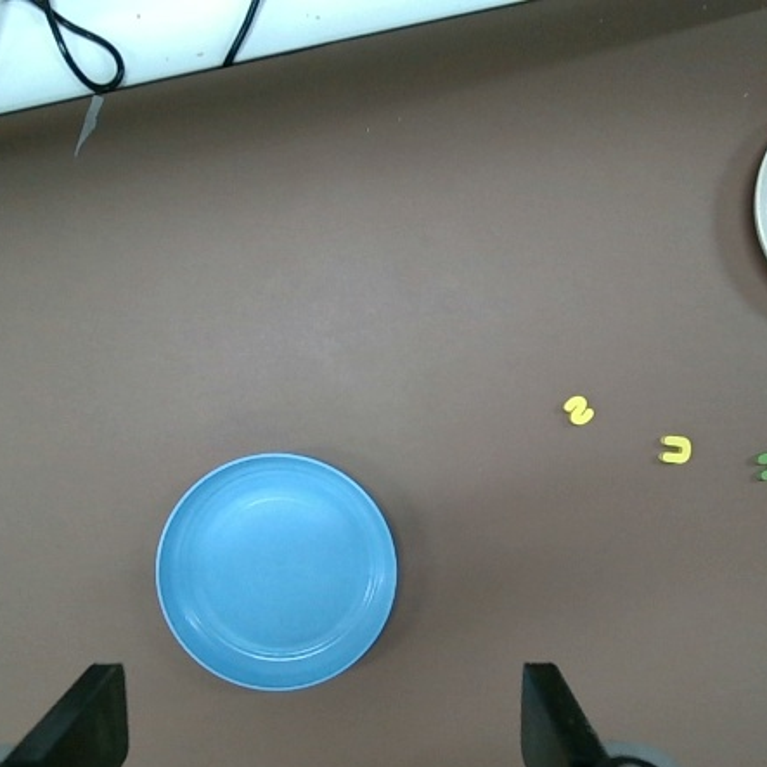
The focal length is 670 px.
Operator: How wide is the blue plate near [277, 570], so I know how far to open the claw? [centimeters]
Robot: roughly 19.7 cm
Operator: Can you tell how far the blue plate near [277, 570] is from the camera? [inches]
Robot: roughly 22.3 in
